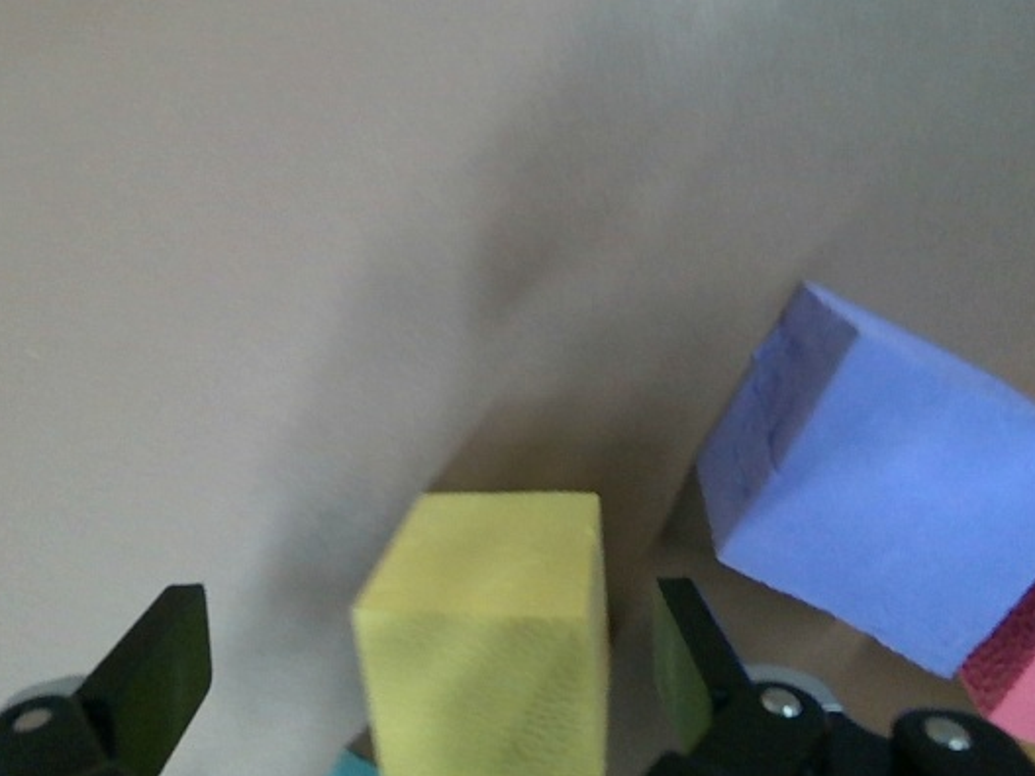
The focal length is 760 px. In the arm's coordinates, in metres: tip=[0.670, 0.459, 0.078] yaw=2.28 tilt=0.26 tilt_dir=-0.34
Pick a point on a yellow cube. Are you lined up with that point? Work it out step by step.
Yellow cube: at (489, 645)
Spot straight below the gripper: (505, 440)
Offset right in the image ~ 0.008 m (measured in the arm's xy plane; from this camera angle, the point appears left of the landing spot)
Offset up in the image ~ -0.026 m
Image right, in the arm's axes = (cos(yaw), sin(yaw)) = (cos(2.28), sin(2.28)) = (-0.651, 0.759)
Image up, in the arm's axes = (-sin(yaw), cos(yaw)) = (-0.759, -0.651)
Move = offset right * image right + offset up * image up = 0.008 * (-0.651, 0.759) + (-0.026) * (-0.759, -0.651) = (0.015, 0.023) m
Target = tip + move = (0.670, 0.459) + (0.015, 0.023) = (0.685, 0.482) m
Length of the move = sqrt(0.015**2 + 0.023**2) = 0.027 m
Lined up (within 0.02 m)? 0.027 >= 0.02, so no
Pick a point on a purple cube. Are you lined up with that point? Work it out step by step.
Purple cube: at (910, 488)
Spot straight below the gripper: (505, 440)
Offset right in the image ~ 0.100 m
Offset up in the image ~ 0.021 m (measured in the arm's xy plane; from this camera angle, the point appears below the landing spot)
Image right, in the arm's axes = (cos(yaw), sin(yaw)) = (cos(2.28), sin(2.28)) = (-0.651, 0.759)
Image up, in the arm's axes = (-sin(yaw), cos(yaw)) = (-0.759, -0.651)
Move = offset right * image right + offset up * image up = 0.100 * (-0.651, 0.759) + 0.021 * (-0.759, -0.651) = (-0.081, 0.062) m
Target = tip + move = (0.670, 0.459) + (-0.081, 0.062) = (0.589, 0.521) m
Length of the move = sqrt((-0.081)**2 + 0.062**2) = 0.102 m
Lined up (within 0.02 m)? 0.102 >= 0.02, so no
